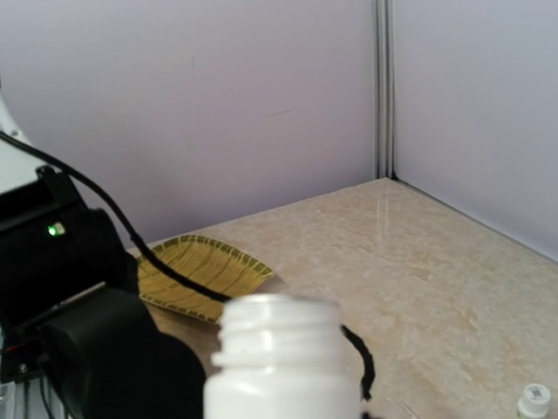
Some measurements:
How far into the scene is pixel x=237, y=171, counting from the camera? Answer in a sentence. The depth of pixel x=237, y=171 is 88 centimeters.
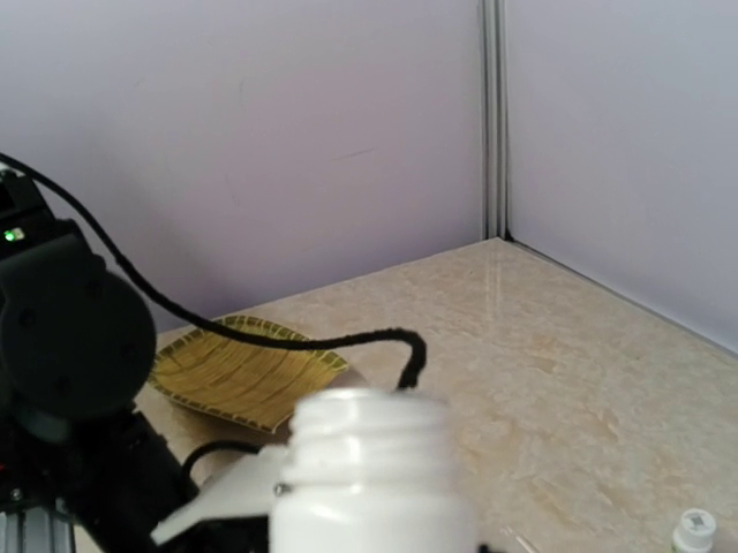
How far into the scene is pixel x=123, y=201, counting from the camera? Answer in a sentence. The depth of pixel x=123, y=201 is 75 centimeters.
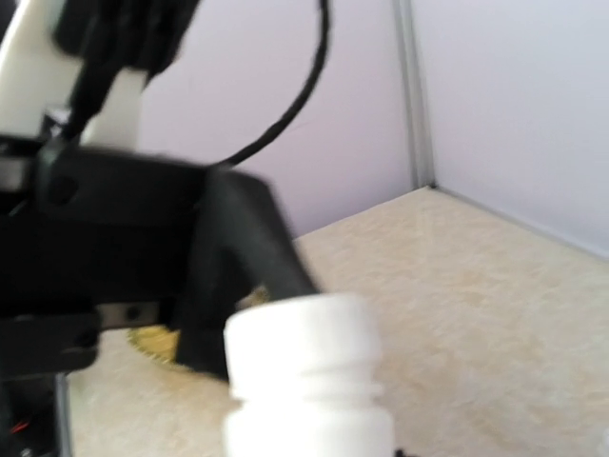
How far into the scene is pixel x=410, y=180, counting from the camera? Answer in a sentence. The depth of pixel x=410, y=180 is 101 centimeters.
